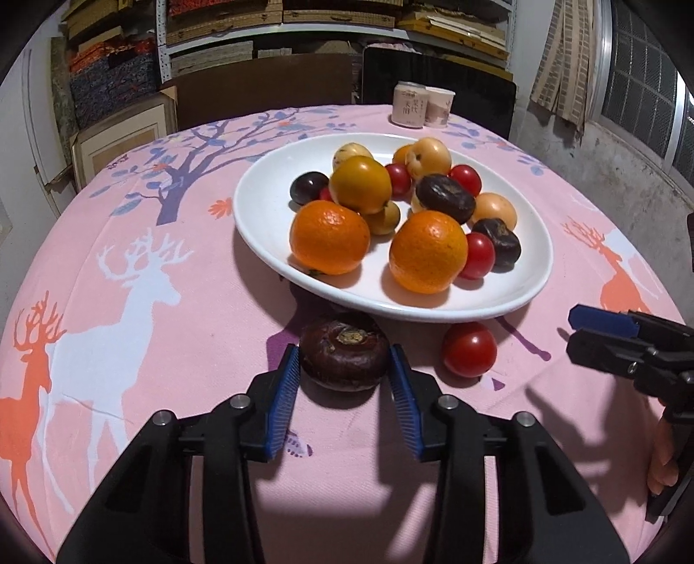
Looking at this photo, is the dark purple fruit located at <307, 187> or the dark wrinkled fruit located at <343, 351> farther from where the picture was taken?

The dark purple fruit.

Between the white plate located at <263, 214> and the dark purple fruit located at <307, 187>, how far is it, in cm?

Approximately 3.9 cm.

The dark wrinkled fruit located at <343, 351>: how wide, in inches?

Approximately 1.6 in.

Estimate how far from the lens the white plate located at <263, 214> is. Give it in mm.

Approximately 186 mm.

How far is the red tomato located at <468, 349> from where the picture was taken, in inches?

Approximately 4.6 in.

